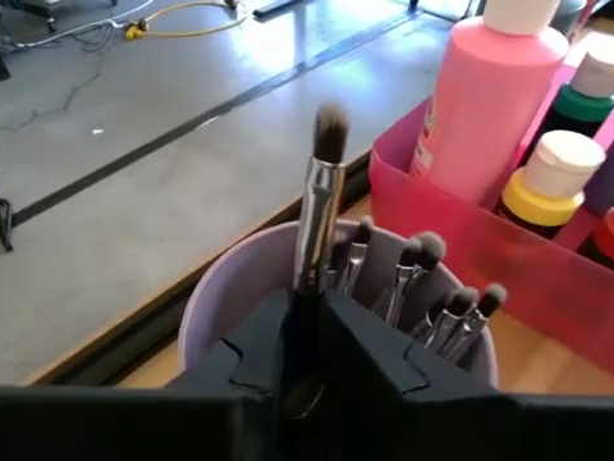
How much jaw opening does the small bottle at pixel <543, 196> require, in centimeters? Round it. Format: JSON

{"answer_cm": 3}

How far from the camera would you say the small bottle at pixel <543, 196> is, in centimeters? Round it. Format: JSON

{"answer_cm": 20}

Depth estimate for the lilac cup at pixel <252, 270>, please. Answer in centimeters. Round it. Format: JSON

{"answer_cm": 12}

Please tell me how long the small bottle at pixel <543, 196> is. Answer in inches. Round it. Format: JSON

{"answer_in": 2}

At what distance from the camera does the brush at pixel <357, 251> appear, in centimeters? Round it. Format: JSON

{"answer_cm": 12}

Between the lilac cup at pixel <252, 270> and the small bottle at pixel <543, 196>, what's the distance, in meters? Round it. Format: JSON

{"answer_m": 0.16}

